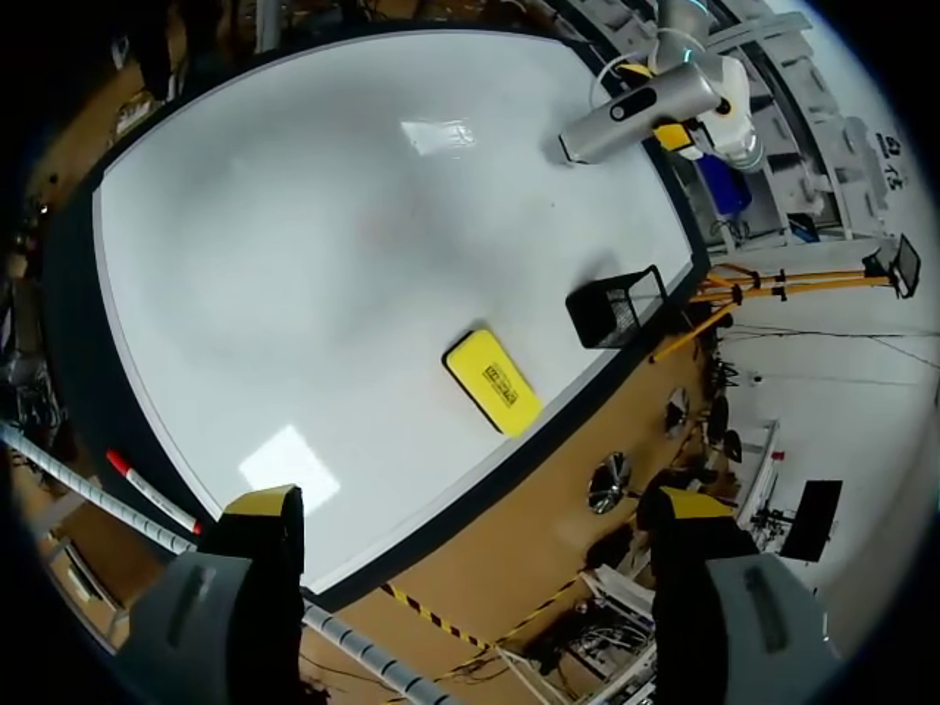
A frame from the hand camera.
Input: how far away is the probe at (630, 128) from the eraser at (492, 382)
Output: ~28.7 cm
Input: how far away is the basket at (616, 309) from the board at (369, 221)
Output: ~27.2 cm
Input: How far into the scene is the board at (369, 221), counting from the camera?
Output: ~26.2 cm
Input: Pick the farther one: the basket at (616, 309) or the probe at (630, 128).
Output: The basket
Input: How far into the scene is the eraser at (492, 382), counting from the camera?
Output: ~29.2 cm
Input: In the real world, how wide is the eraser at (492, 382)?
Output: ~5.4 cm
